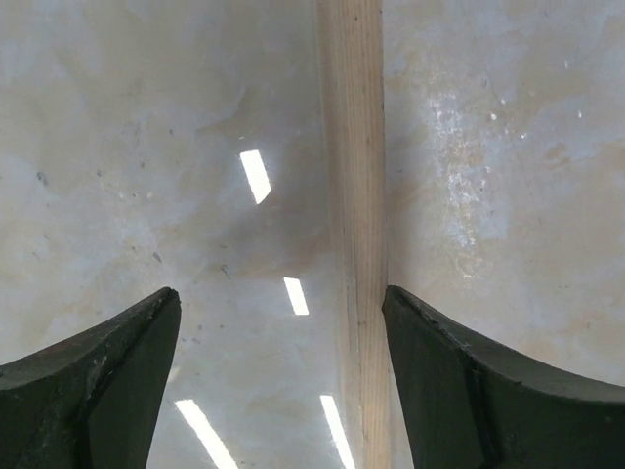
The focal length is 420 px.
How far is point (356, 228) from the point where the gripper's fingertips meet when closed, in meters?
0.037

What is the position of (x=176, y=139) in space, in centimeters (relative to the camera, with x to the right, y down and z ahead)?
(-5.2, -3.6, 15.8)

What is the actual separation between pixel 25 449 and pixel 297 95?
12.6 cm

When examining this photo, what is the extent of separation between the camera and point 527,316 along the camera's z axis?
0.171m

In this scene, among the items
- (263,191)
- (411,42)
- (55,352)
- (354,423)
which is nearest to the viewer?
(55,352)

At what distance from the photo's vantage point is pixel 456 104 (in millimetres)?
146

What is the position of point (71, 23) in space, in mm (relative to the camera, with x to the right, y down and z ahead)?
(-86, -75, 146)

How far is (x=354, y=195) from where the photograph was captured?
154 mm

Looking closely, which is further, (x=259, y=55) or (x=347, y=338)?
(x=347, y=338)

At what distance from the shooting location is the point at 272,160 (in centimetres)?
15.7

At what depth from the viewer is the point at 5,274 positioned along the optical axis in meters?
0.184

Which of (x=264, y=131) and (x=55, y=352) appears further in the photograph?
(x=264, y=131)

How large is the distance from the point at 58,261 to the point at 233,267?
8.0 centimetres

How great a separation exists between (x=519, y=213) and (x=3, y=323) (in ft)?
0.764

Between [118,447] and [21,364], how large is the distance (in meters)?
0.030

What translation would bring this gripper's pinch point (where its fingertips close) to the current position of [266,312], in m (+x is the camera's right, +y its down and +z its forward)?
(-0.009, 0.012, 0.031)

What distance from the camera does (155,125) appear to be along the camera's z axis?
15.6 centimetres

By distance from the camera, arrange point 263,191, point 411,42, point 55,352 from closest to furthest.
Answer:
1. point 55,352
2. point 411,42
3. point 263,191

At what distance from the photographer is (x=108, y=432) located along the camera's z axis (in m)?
0.088

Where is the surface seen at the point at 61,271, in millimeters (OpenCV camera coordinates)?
(-112, 16, 181)

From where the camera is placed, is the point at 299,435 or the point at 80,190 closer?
the point at 80,190

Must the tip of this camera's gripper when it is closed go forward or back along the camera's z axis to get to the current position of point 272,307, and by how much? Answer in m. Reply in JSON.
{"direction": "forward", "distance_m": 0.030}

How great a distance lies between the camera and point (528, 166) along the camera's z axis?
151 millimetres

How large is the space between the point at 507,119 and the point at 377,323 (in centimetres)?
8.8

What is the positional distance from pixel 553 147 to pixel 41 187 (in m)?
0.196

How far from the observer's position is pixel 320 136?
0.503ft

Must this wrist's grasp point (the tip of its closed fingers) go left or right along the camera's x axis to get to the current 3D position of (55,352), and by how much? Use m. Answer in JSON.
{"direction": "left", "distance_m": 0.043}
